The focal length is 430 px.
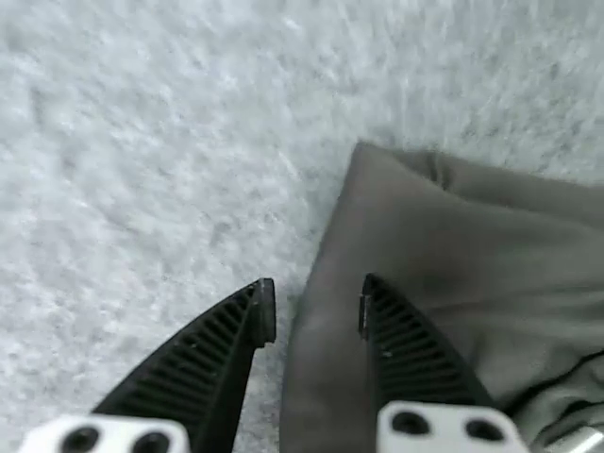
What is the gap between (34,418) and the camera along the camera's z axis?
0.16 meters

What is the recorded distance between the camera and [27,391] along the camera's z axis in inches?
6.27

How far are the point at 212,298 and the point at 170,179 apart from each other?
4.5cm

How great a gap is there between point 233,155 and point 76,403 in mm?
113

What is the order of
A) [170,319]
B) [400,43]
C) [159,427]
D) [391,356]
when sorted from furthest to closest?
1. [170,319]
2. [400,43]
3. [391,356]
4. [159,427]

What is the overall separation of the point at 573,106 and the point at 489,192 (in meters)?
0.04

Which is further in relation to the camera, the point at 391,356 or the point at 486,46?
the point at 486,46

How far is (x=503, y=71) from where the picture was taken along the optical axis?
0.435 feet

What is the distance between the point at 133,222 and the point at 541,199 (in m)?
0.13

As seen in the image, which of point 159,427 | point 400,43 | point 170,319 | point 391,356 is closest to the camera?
point 159,427

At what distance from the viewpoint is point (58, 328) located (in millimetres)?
152

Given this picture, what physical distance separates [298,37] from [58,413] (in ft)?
0.53

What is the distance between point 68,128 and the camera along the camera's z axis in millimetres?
130

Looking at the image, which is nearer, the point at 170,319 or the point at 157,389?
the point at 157,389

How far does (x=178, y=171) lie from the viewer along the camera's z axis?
0.14 meters

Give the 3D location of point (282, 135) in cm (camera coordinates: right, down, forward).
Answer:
(-0.3, -2.7, 13.5)

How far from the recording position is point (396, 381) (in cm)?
8.6

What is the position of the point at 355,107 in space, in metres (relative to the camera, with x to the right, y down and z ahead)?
(0.020, -0.035, 0.133)

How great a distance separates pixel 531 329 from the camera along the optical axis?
0.14 meters

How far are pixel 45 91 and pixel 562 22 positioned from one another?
155mm

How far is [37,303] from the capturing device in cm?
14.8

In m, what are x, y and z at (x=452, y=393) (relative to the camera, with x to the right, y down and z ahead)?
(0.031, 0.033, 0.082)
